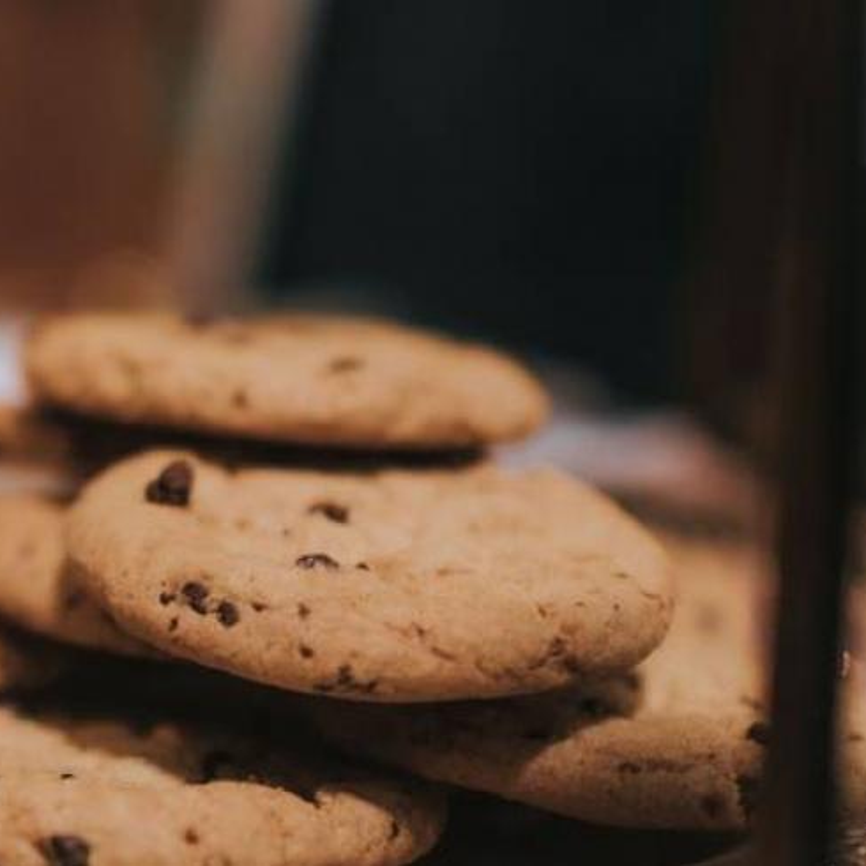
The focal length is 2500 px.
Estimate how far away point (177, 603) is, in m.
0.335
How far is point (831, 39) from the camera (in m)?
0.263
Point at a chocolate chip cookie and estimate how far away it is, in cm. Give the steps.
Pixel: (373, 575)
Endpoints: (66, 550), (670, 600)
Apparent span = √((670 − 66)² + (600 − 550)²) = 606 px
Physical span ≈ 8.3 cm
Depth = focal length × physical span / apparent span = 2500 × 8.3 / 606 = 34.2 cm
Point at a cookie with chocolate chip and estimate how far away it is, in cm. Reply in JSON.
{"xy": [638, 725], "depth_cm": 35.3}
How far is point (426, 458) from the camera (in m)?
0.399
